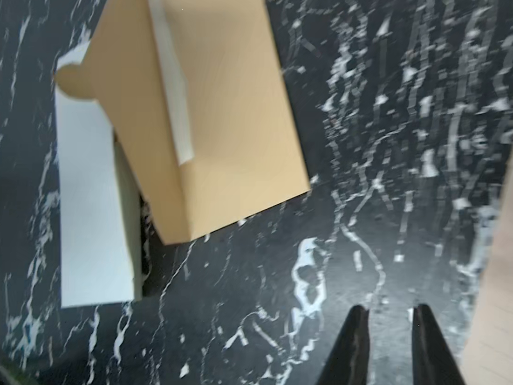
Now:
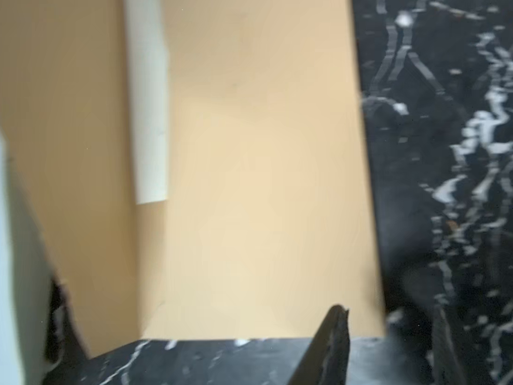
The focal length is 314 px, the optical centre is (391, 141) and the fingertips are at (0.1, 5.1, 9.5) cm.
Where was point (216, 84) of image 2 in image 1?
[211, 89]
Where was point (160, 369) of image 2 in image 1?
[202, 256]
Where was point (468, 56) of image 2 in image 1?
[328, 32]
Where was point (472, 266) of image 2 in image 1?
[346, 139]
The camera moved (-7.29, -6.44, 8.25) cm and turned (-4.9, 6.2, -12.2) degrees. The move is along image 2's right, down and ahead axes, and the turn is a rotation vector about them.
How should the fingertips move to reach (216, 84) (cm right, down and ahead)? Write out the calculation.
Same point in image 1: (211, 89)
Lens distortion: small
Without the rotation = (211, 89) rotated by (4.9, -6.2, 12.2) degrees = (178, 12)
Disparity in y = 12 - 84 = -72 px
Pixels from centre = 12 - 141 = -129 px
Depth = (focal length * move down - pixels from centre * move ahead) / disparity = (314 * (-6.44) - (-129) * 8.25) / (-72) = (-2022.16 - (-1064.25)) / (-72) = -957.91 / (-72) = 13.3 cm
Right of the camera ≈ -7.4 cm
Down from the camera ≈ -2.2 cm
Offset = (right, down, depth) - fingertips = (-7.4, -2.2, 13.3) - (0.1, 5.1, 9.5) = (-7.5, -7.3, 3.8) cm
Would the fingertips close on that exact spot? no
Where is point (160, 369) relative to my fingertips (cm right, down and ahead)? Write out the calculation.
Same point in image 1: (202, 256)
Lens distortion: small
Without the rotation = (202, 256) rotated by (4.9, -6.2, 12.2) degrees = (139, 186)
Disparity in y = 186 - 369 = -183 px
Pixels from centre = 186 - 141 = 45 px
Depth = (focal length * move down - pixels from centre * move ahead) / disparity = (314 * (-6.44) - 45 * 8.25) / (-183) = (-2022.16 - 371.25) / (-183) = -2393.41 / (-183) = 13.1 cm
Right of the camera ≈ -9.7 cm
Down from the camera ≈ 8.9 cm
Offset = (right, down, depth) - fingertips = (-9.7, 8.9, 13.1) - (0.1, 5.1, 9.5) = (-9.8, 3.8, 3.6) cm
Would the fingertips close on that exact spot? no
